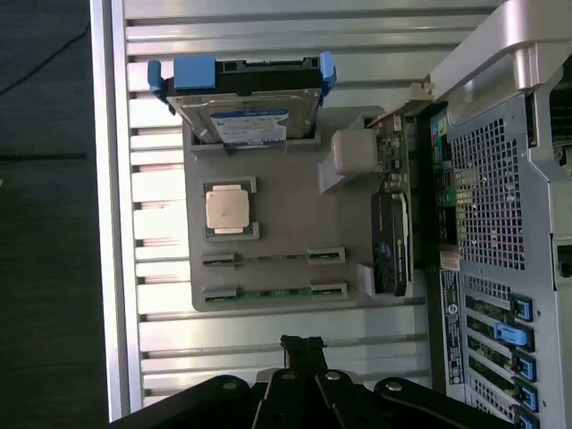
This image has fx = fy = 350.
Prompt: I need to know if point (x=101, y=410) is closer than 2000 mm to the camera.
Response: Yes.

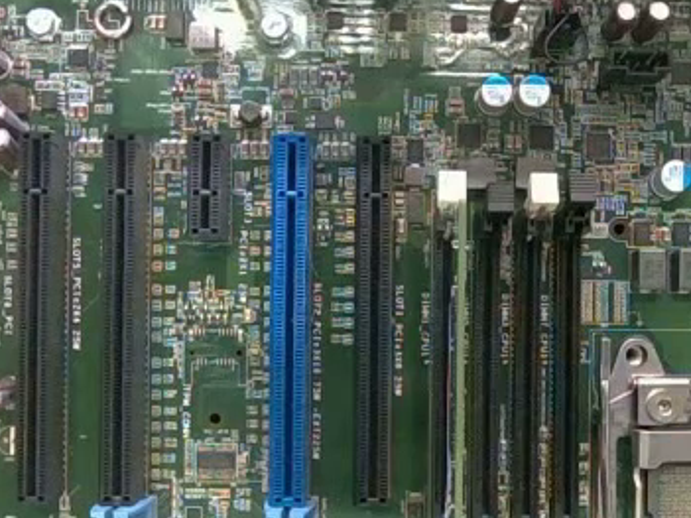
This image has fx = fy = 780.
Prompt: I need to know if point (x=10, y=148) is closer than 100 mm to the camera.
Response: No.

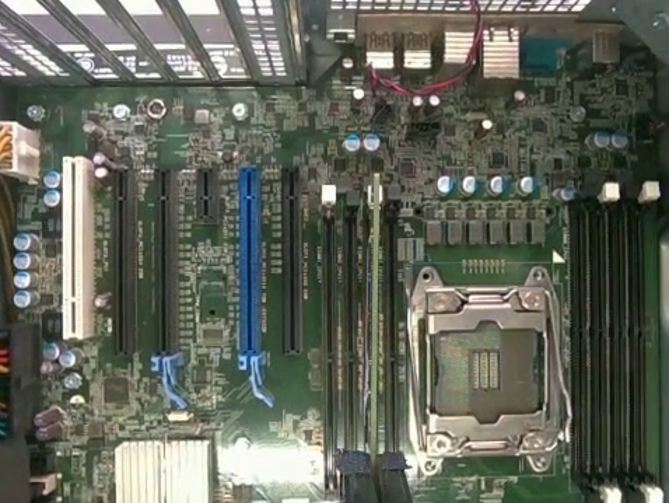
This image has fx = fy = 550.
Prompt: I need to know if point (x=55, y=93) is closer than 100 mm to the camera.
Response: No.

